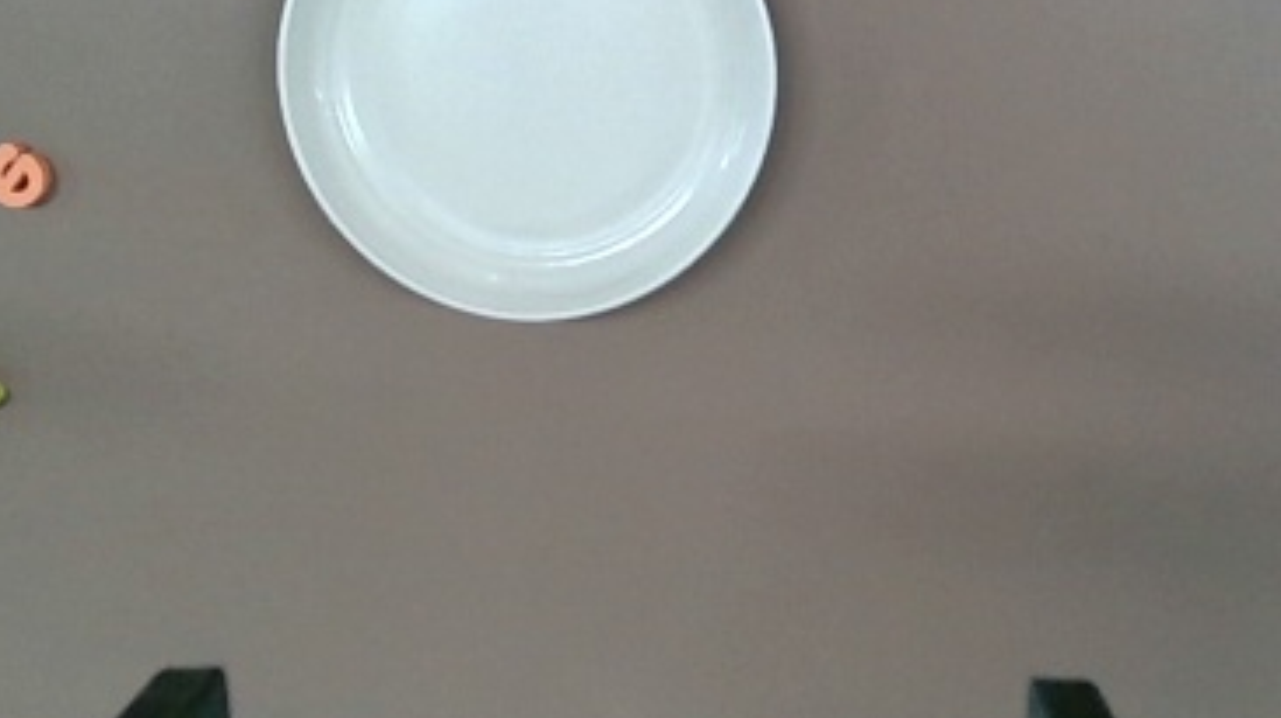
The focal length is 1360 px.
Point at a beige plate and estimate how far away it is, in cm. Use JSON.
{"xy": [526, 71], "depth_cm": 55.9}
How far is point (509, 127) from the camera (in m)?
0.564
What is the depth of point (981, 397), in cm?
59.6
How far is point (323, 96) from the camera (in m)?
0.556
